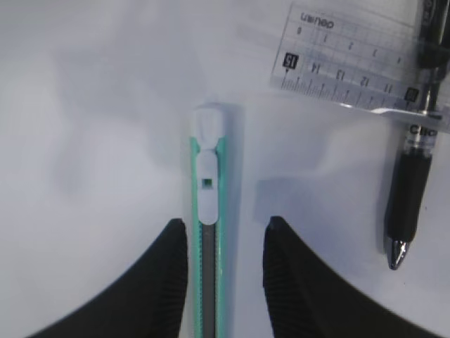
left or right of the gripper, the black retractable pen at pixel (410, 177)?

right

Please estimate how far the black retractable pen at pixel (410, 177) lies ahead of the gripper tips along its pointing axis. Answer in inches.

around 1.0in

Estimate the distance from the camera to the mint-green plastic snap-off knife at pixel (208, 144). Answer in inches.

around 5.7in

Report the horizontal and vertical correction that brings the gripper in line with the mint-green plastic snap-off knife at pixel (208, 144). Answer in inches.

0.2in to the left / 0.7in up

